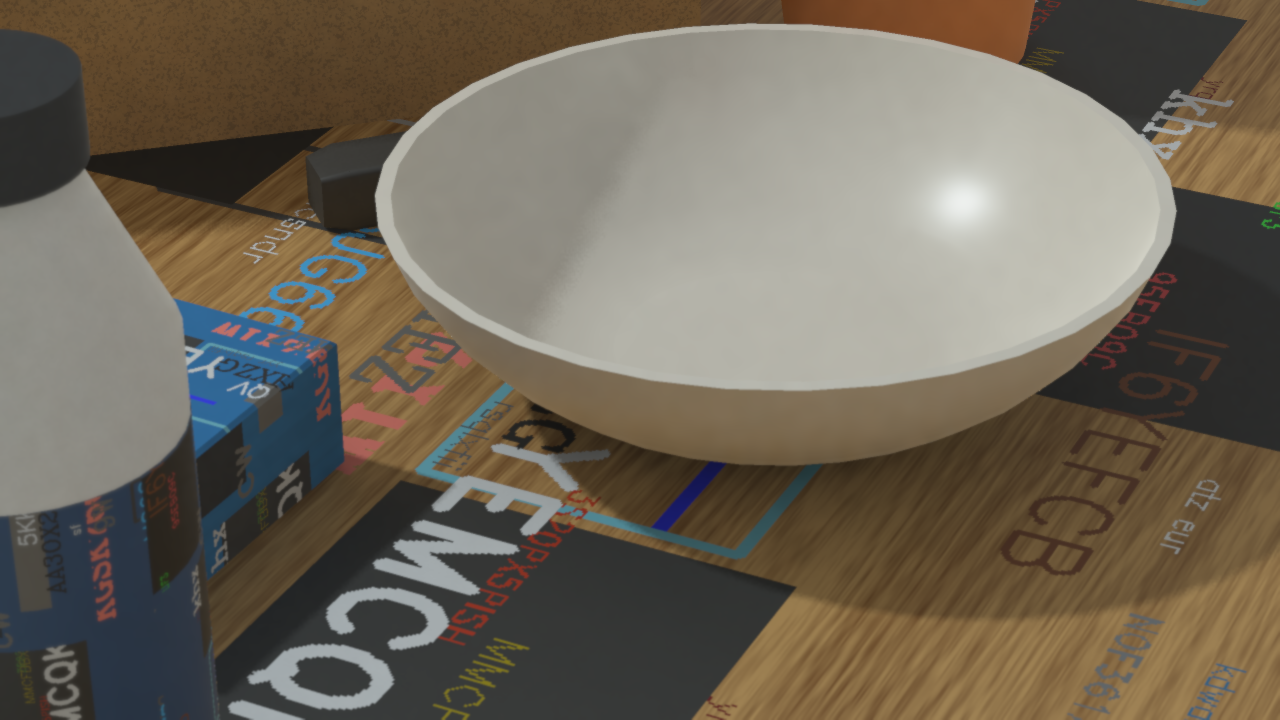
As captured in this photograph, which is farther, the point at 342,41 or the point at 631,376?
the point at 342,41

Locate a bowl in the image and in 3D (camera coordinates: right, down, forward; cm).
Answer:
[774, 236], at (2.8, -2.6, 65.7)

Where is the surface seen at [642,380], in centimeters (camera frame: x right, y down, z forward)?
(0.0, 0.4, 54.1)

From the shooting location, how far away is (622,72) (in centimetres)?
66.1

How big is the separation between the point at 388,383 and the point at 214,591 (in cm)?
7.6

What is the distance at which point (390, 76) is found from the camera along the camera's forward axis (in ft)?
2.342

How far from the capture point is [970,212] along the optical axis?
2.121 feet

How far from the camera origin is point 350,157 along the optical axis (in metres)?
0.670

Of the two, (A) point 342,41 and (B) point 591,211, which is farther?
(A) point 342,41

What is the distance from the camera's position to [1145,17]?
0.766 meters

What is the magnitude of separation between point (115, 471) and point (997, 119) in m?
0.269

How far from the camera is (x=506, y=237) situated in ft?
2.083

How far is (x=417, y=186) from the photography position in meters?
0.617

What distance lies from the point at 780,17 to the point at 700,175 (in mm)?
117

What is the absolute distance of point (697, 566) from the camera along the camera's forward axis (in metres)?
0.561

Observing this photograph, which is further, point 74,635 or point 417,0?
point 417,0

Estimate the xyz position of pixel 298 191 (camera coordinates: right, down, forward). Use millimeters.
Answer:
(-75, -37, 688)

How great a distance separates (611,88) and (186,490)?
23.1 cm
